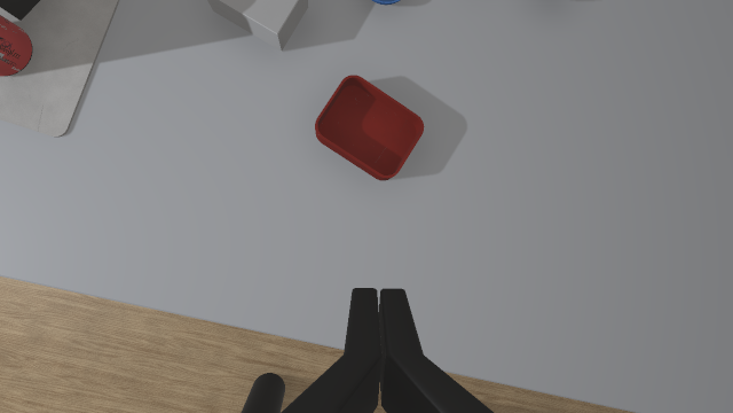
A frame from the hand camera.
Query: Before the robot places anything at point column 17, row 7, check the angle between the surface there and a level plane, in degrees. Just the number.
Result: 90
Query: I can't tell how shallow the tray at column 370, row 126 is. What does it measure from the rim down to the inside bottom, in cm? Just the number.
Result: 2.1
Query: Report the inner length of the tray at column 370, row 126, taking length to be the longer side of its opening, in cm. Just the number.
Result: 9.3
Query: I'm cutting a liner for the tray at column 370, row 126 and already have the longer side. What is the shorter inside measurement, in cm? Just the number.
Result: 7.0
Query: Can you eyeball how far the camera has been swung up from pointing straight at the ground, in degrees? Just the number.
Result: 7
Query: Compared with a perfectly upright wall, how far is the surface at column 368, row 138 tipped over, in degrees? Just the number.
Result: 90
